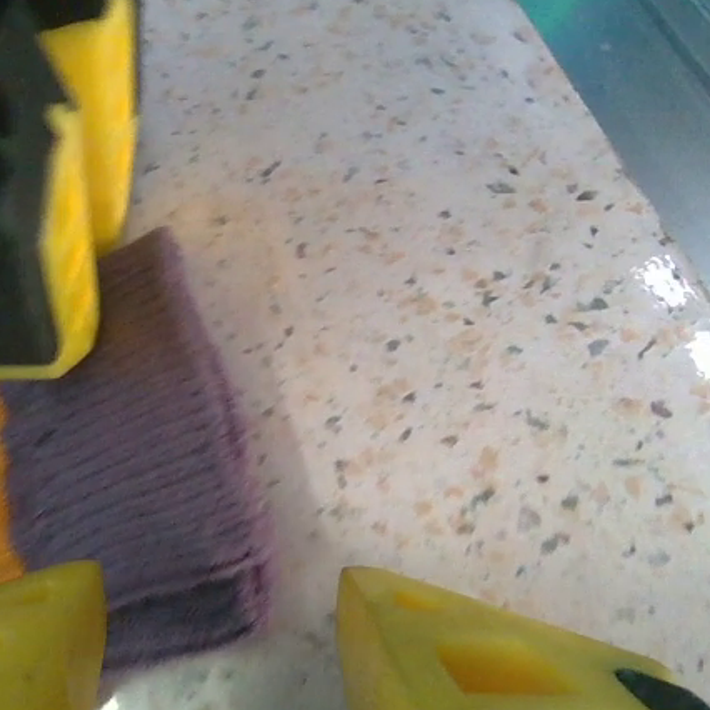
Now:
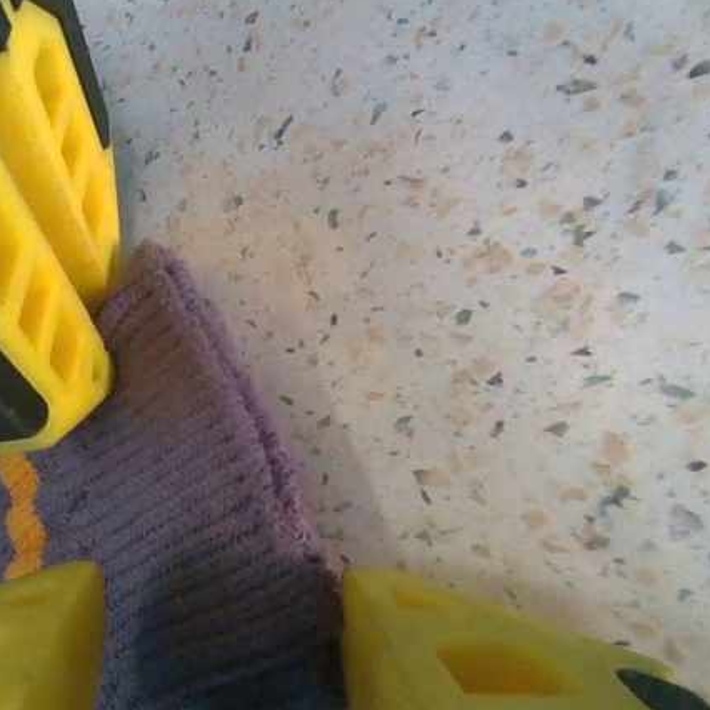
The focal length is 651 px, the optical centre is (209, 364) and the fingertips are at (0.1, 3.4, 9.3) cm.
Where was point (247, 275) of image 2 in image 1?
[220, 283]
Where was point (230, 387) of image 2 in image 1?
[201, 353]
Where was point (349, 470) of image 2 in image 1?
[282, 455]
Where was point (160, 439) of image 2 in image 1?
[134, 388]
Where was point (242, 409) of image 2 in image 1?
[210, 372]
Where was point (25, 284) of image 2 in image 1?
[70, 240]
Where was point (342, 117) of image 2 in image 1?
[321, 171]
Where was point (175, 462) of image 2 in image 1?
[144, 409]
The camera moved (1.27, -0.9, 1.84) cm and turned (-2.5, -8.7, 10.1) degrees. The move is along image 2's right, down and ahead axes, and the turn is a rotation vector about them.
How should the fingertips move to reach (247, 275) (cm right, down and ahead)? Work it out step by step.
Same point in image 1: (220, 283)
Lens distortion: small
Without the rotation = (220, 283) rotated by (2.5, 8.7, -10.1) degrees = (302, 243)
Disparity in x = 302 - 247 = 55 px
Pixels from centre = 302 - 209 = 93 px
Depth = (focal length × move right - pixels from centre × move ahead) / disparity = (651 × 1.27 - 93 × 1.84) / 55 = (826.77 - 171.12) / 55 = 655.65 / 55 = 11.9 cm
Right of the camera = (x - centre x) × depth / focal length = (247 - 209) × 11.9 / 651 = 0.7 cm
Down from the camera = (y - centre y) × depth / focal length = (275 - 364) × 11.9 / 651 = -1.6 cm
From the fingertips = (right, down, depth) - fingertips = (0.7, -1.6, 11.9) - (0.1, 3.4, 9.3) = (0.6, -5.0, 2.6) cm
Would closing now pinch that exact spot? no
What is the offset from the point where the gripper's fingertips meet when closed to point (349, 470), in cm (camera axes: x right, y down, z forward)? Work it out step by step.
Same point in image 1: (282, 455)
Lens distortion: small
Without the rotation = (282, 455) rotated by (2.5, 8.7, -10.1) degrees = (396, 405)
Disparity in y = 405 - 470 = -65 px
Pixels from centre = 405 - 364 = 41 px
Depth = (focal length × move down - pixels from centre × move ahead) / disparity = (651 × (-0.9) - 41 × 1.84) / (-65) = (-585.9 - 75.44) / (-65) = -661.34 / (-65) = 10.2 cm
Right of the camera = (x - centre x) × depth / focal length = (349 - 209) × 10.2 / 651 = 2.2 cm
Down from the camera = (y - centre y) × depth / focal length = (470 - 364) × 10.2 / 651 = 1.7 cm
From the fingertips = (right, down, depth) - fingertips = (2.2, 1.7, 10.2) - (0.1, 3.4, 9.3) = (2.1, -1.7, 0.9) cm
Would closing now pinch that exact spot? no
